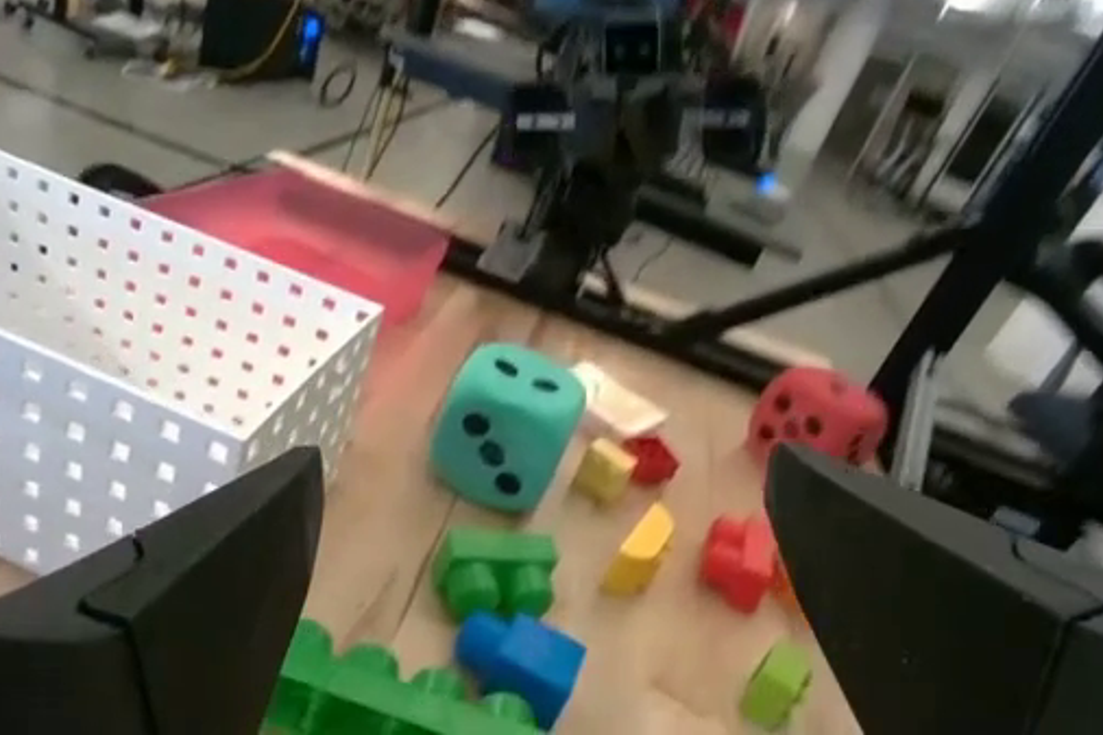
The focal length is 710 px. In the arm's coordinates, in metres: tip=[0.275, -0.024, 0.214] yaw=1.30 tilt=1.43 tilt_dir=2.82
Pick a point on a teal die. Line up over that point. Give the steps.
Teal die: at (513, 406)
Where the gripper would land: below the picture
Gap right in the picture ≈ 0.053 m
Gap up in the picture ≈ 0.269 m
Picture right, in the arm's axes = (cos(yaw), sin(yaw)) = (cos(1.30), sin(1.30)) = (0.267, 0.964)
Picture up, in the arm's axes = (-sin(yaw), cos(yaw)) = (-0.964, 0.267)
Move = gap right × picture right + gap up × picture up = 0.053 × (0.267, 0.964) + 0.269 × (-0.964, 0.267) = (-0.245, 0.123) m
New position = tip + move = (0.275, -0.024) + (-0.245, 0.123) = (0.030, 0.099) m
Length of the move = √((-0.245)² + 0.123²) = 0.274 m
Already lined up (within 0.02 m)? 0.274 ≥ 0.02, so no
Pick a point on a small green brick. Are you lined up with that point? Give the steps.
Small green brick: at (493, 563)
Where the gripper would land: below the picture
Gap right in the picture ≈ 0.056 m
Gap up in the picture ≈ 0.190 m
Picture right, in the arm's axes = (cos(yaw), sin(yaw)) = (cos(1.30), sin(1.30)) = (0.267, 0.964)
Picture up, in the arm's axes = (-sin(yaw), cos(yaw)) = (-0.964, 0.267)
Move = gap right × picture right + gap up × picture up = 0.056 × (0.267, 0.964) + 0.190 × (-0.964, 0.267) = (-0.168, 0.105) m
New position = tip + move = (0.275, -0.024) + (-0.168, 0.105) = (0.107, 0.081) m
Length of the move = √((-0.168)² + 0.105²) = 0.198 m
Lined up (within 0.02 m)? 0.198 ≥ 0.02, so no
